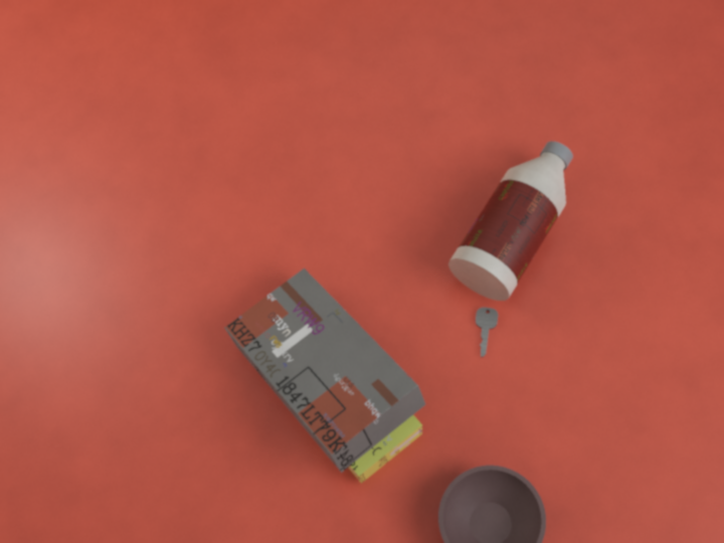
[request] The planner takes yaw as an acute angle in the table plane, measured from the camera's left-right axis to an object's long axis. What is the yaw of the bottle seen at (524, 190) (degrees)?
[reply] About 58°
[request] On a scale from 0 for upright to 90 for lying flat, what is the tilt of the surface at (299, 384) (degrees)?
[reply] About 74°
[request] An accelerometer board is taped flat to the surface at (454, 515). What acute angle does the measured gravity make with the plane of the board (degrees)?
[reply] About 43°
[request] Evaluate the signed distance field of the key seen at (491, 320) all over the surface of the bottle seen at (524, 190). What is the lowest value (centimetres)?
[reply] About 0.8 centimetres
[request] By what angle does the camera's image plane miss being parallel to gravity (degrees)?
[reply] About 66°
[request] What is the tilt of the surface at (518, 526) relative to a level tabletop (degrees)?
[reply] About 40°
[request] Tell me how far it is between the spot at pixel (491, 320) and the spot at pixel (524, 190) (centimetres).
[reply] About 12.8 centimetres
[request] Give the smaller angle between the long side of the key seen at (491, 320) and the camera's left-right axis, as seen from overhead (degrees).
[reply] About 80°
